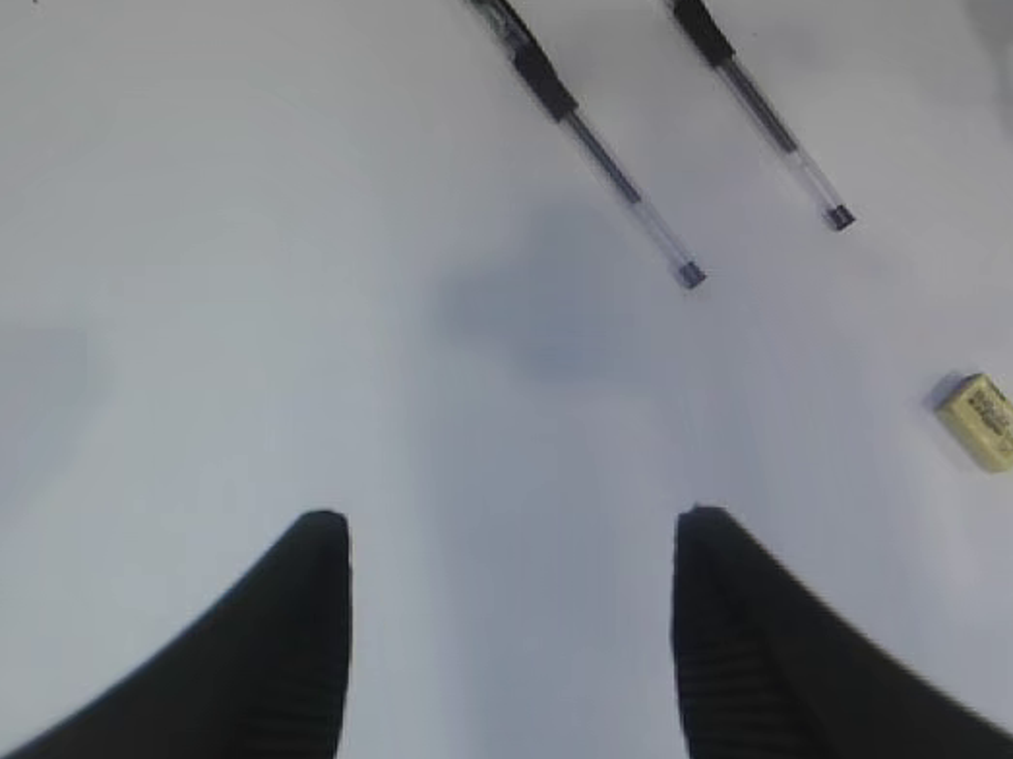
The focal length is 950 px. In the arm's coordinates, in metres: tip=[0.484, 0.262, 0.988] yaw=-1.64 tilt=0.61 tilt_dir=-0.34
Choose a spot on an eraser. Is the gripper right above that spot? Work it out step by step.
Eraser: at (990, 423)
Spot straight below the gripper: (387, 553)
Error right in the image ≈ 0.226 m
Error up in the image ≈ 0.051 m
Image right, in the arm's axes = (cos(yaw), sin(yaw)) = (cos(-1.64), sin(-1.64)) = (-0.069, -0.998)
Image up, in the arm's axes = (-sin(yaw), cos(yaw)) = (0.998, -0.069)
Move = error right · image right + error up · image up = 0.226 · (-0.069, -0.998) + 0.051 · (0.998, -0.069) = (0.035, -0.229) m
New position = tip + move = (0.484, 0.262) + (0.035, -0.229) = (0.519, 0.033) m
Distance to move = √(0.035² + (-0.229)²) = 0.232 m
Lined up (within 0.02 m)? 0.232 ≥ 0.02, so no
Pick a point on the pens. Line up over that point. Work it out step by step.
Pens: at (583, 126)
Spot straight below the gripper: (387, 553)
Error right in the image ≈ 0.071 m
Error up in the image ≈ 0.162 m
Image right, in the arm's axes = (cos(yaw), sin(yaw)) = (cos(-1.64), sin(-1.64)) = (-0.069, -0.998)
Image up, in the arm's axes = (-sin(yaw), cos(yaw)) = (0.998, -0.069)
Move = error right · image right + error up · image up = 0.071 · (-0.069, -0.998) + 0.162 · (0.998, -0.069) = (0.157, -0.082) m
New position = tip + move = (0.484, 0.262) + (0.157, -0.082) = (0.641, 0.180) m
Distance to move = √(0.157² + (-0.082)²) = 0.177 m
Lined up before the move (within 0.02 m)? 0.177 ≥ 0.02, so no
